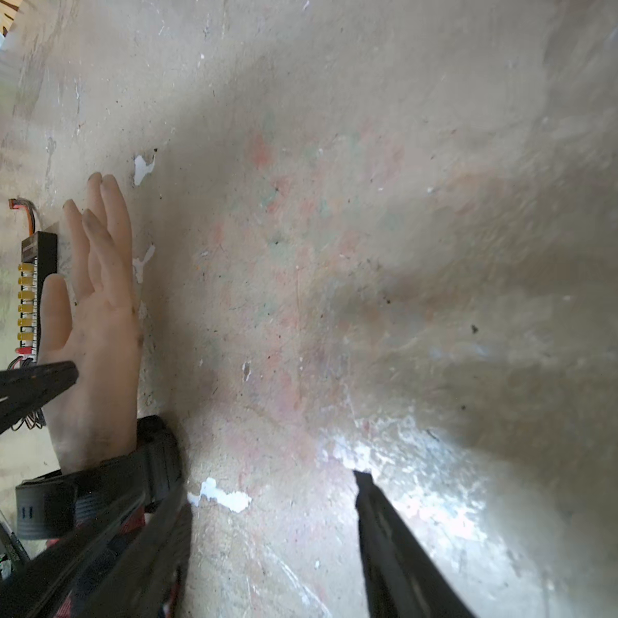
**Question:** What distance along the pointing axis separates the jaws from the black watch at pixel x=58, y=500?
a) 51cm b) 23cm c) 11cm d) 5cm
**Answer:** d)

**Question:** I need to center on the black watch. Shift left or right?
a) right b) left
**Answer:** b)

